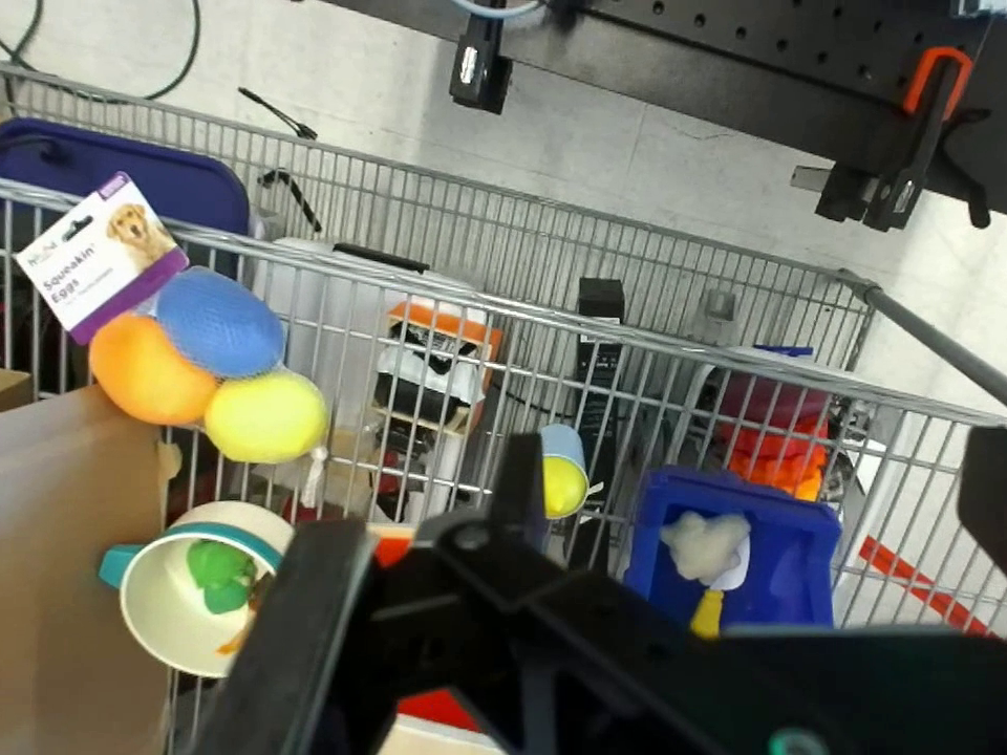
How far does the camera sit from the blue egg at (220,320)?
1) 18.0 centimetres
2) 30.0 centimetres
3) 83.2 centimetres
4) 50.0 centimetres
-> 4) 50.0 centimetres
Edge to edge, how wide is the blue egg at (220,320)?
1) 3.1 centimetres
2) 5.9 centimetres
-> 2) 5.9 centimetres
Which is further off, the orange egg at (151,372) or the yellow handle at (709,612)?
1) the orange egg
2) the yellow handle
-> 2) the yellow handle
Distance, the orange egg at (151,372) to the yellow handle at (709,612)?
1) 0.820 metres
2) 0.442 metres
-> 2) 0.442 metres
